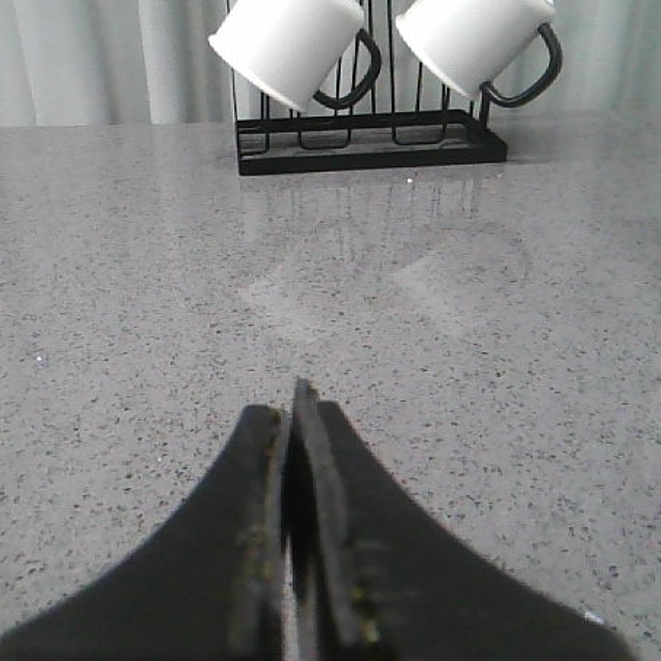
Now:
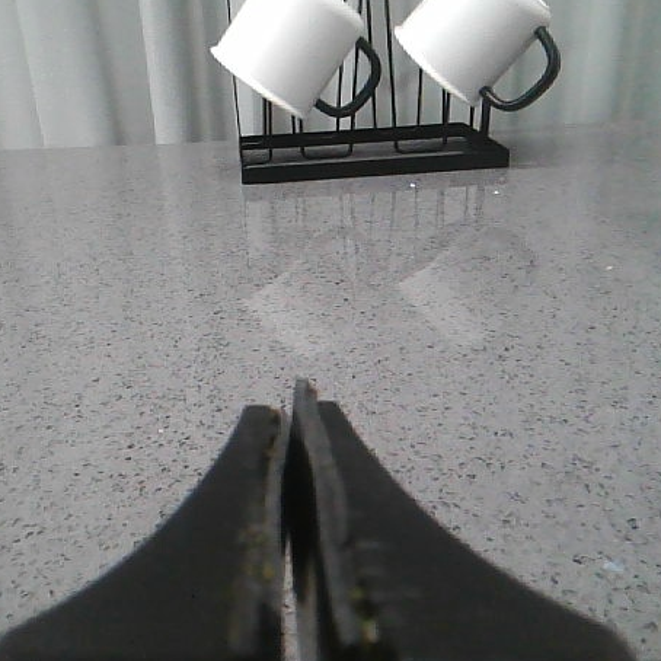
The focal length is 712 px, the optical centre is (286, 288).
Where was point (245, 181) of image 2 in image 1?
[242, 172]
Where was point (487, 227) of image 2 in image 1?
[482, 233]
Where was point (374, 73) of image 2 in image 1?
[374, 65]
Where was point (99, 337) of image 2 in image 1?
[97, 351]
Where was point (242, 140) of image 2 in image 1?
[239, 124]
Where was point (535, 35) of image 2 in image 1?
[537, 32]
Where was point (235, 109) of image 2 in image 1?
[231, 91]
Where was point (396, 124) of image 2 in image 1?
[395, 110]
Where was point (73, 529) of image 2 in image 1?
[74, 566]
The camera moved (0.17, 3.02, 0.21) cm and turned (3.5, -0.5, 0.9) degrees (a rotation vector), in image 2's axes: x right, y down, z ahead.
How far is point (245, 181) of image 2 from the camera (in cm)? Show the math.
Match in image 1: (242, 172)
Lens distortion: small
With the camera's turn undone = (242, 172) rotated by (-3.5, 0.5, -0.9) degrees = (247, 217)
Parallax in y = 217 - 181 = 36 px
Pixels from centre = 217 - 288 = -71 px
Depth = (focal length · move down - pixels from centre · move ahead) / parallax = (712 · 3.02 - (-71) · 0.21) / 36 = (2150.24 - (-14.91)) / 36 = 2165.15 / 36 = 60.1 cm
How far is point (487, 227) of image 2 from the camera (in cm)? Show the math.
Match in image 1: (482, 233)
Lens distortion: small
With the camera's turn undone = (482, 233) rotated by (-3.5, 0.5, -0.9) degrees = (488, 273)
Parallax in y = 273 - 227 = 46 px
Pixels from centre = 273 - 288 = -15 px
Depth = (focal length · move down - pixels from centre · move ahead) / parallax = (712 · 3.02 - (-15) · 0.21) / 46 = (2150.24 - (-3.15)) / 46 = 2153.39 / 46 = 46.8 cm
